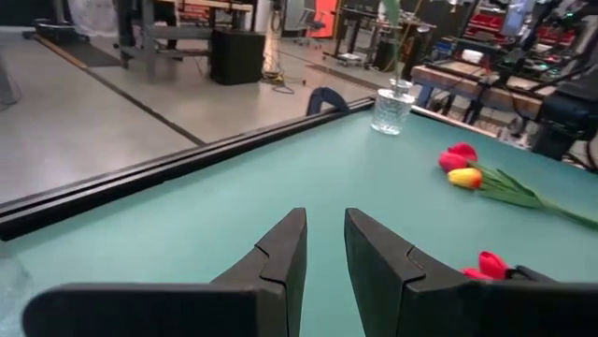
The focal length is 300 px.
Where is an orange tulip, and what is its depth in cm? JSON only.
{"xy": [463, 177], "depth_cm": 45.3}
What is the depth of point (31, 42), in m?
3.564
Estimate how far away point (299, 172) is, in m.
0.414
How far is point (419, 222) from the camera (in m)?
0.362
